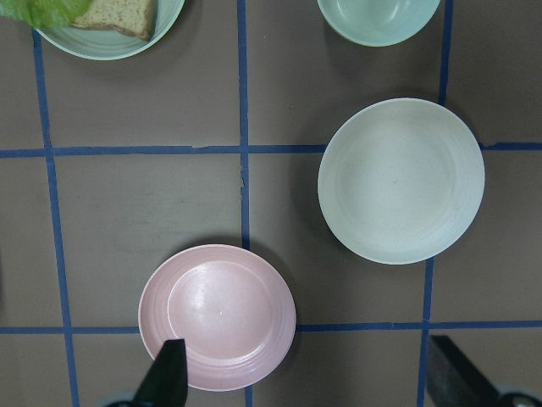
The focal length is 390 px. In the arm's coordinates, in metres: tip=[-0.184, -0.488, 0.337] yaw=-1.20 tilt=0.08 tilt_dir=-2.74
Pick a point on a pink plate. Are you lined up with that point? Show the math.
Pink plate: pixel (215, 296)
Where the gripper would land: (282, 200)
Gap right in the image: about -0.091 m
Gap up in the image: about -0.132 m
Image right, in the arm's axes = (cos(yaw), sin(yaw)) = (cos(-1.20), sin(-1.20)) = (0.362, -0.932)
Image up, in the arm's axes = (-sin(yaw), cos(yaw)) = (0.932, 0.362)
Move = gap right * image right + gap up * image up = -0.091 * (0.362, -0.932) + (-0.132) * (0.932, 0.362) = (-0.156, 0.037) m
New position = tip + move = (-0.184, -0.488) + (-0.156, 0.037) = (-0.340, -0.451) m
Length of the move = sqrt((-0.156)^2 + 0.037^2) = 0.160 m
Lined up (within 0.02 m)? 0.160 >= 0.02, so no
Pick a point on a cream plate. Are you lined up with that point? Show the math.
Cream plate: pixel (401, 177)
Where the gripper would land: (282, 200)
Gap right in the image: about 0.151 m
Gap up in the image: about 0.029 m
Image right, in the arm's axes = (cos(yaw), sin(yaw)) = (cos(-1.20), sin(-1.20)) = (0.362, -0.932)
Image up, in the arm's axes = (-sin(yaw), cos(yaw)) = (0.932, 0.362)
Move = gap right * image right + gap up * image up = 0.151 * (0.362, -0.932) + 0.029 * (0.932, 0.362) = (0.082, -0.130) m
New position = tip + move = (-0.184, -0.488) + (0.082, -0.130) = (-0.102, -0.618) m
Length of the move = sqrt(0.082^2 + (-0.130)^2) = 0.154 m
Lined up (within 0.02 m)? 0.154 >= 0.02, so no
